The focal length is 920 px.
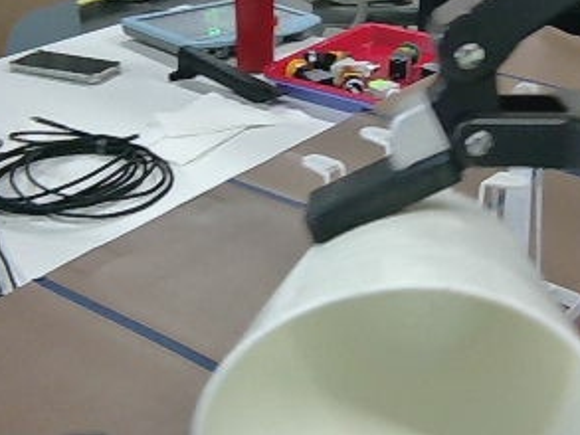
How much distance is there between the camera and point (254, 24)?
1.398 meters

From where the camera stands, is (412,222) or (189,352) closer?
(412,222)

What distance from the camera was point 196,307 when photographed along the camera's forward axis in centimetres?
73.9

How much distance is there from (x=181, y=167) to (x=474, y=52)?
93.8cm

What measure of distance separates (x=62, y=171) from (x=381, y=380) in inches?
37.03

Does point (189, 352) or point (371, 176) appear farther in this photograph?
point (189, 352)

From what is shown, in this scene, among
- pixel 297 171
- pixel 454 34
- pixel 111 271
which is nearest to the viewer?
pixel 454 34

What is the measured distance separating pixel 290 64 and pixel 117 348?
0.768 metres

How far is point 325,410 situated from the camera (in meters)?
0.223

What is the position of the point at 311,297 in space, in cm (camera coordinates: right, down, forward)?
(0.4, 1.6, 18.8)

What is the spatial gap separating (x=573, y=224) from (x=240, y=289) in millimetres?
326

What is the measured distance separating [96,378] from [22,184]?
0.472m

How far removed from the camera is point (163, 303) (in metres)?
0.744

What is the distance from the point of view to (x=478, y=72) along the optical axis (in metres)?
0.221

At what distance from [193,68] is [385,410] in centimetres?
121.6

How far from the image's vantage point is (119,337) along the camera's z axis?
2.311 ft

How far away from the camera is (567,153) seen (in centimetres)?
22.3

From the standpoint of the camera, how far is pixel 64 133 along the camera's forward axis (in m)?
1.199

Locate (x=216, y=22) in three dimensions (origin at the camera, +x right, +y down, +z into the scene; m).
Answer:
(-0.126, -0.335, 1.561)

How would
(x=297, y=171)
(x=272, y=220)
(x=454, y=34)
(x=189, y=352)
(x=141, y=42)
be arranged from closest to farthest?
(x=454, y=34), (x=189, y=352), (x=272, y=220), (x=297, y=171), (x=141, y=42)

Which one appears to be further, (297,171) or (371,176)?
(297,171)

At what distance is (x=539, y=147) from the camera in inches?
8.81

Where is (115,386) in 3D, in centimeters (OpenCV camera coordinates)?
(-12.0, 11.6, 65.7)
